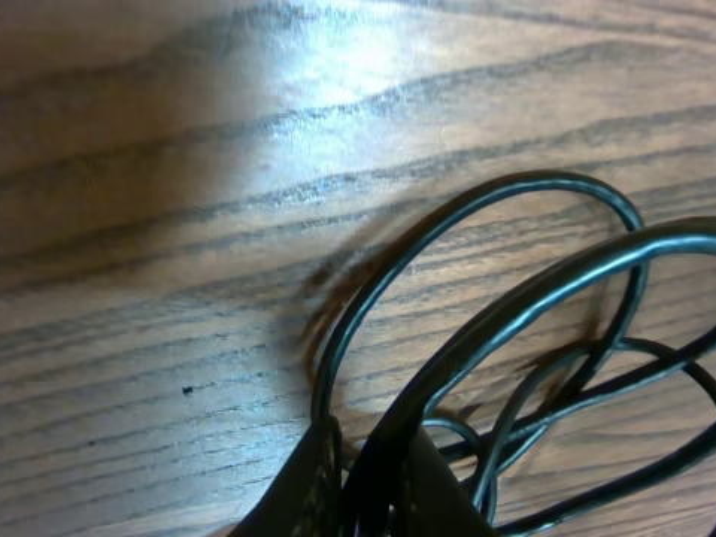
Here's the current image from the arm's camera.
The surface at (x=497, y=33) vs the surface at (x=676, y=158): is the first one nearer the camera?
yes
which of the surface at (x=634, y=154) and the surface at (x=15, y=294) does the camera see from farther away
the surface at (x=634, y=154)
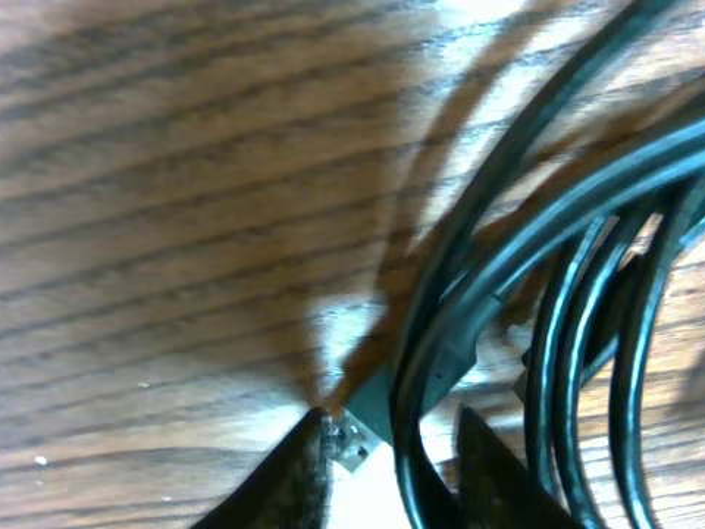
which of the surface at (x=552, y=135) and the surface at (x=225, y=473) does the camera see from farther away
the surface at (x=225, y=473)
